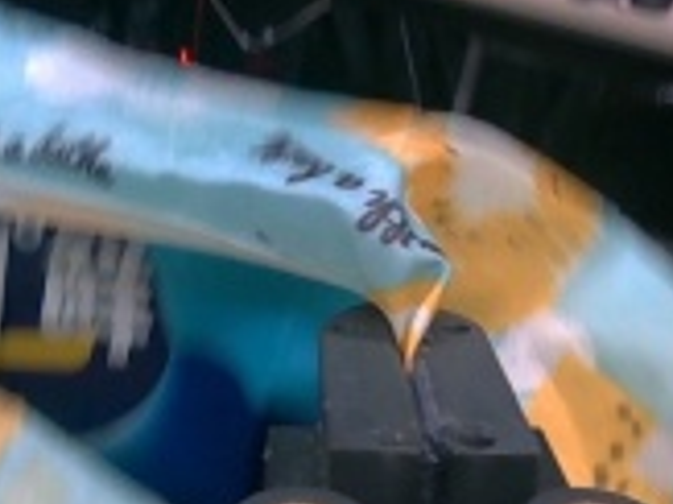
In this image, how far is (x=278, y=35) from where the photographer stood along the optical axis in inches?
66.80

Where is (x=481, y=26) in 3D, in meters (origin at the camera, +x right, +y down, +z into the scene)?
(0.178, -0.276, 1.139)

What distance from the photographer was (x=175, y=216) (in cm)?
14.4

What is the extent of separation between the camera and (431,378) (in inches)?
3.65

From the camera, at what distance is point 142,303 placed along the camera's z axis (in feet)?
0.582

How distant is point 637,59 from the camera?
1.071m

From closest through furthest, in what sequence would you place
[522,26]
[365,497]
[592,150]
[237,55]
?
1. [365,497]
2. [592,150]
3. [522,26]
4. [237,55]

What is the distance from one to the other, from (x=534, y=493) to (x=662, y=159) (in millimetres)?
840

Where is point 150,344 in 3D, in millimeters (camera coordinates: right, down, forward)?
(-37, 19, 179)

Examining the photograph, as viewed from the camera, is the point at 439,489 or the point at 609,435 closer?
the point at 439,489

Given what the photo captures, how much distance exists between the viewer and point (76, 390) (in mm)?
185

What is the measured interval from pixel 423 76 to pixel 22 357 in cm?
178.3

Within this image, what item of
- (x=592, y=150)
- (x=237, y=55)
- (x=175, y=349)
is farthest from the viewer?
(x=237, y=55)

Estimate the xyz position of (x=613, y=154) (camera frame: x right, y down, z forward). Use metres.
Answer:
(0.268, -0.093, 0.887)

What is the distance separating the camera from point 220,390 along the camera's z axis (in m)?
0.172

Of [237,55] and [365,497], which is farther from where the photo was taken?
[237,55]

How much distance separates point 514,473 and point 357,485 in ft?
0.045

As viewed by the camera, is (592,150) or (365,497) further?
(592,150)

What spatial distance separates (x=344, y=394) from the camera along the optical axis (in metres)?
0.088

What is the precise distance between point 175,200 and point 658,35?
3.678ft

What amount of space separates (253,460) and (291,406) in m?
0.015

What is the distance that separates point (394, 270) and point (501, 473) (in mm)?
52

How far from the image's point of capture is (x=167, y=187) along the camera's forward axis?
0.467ft
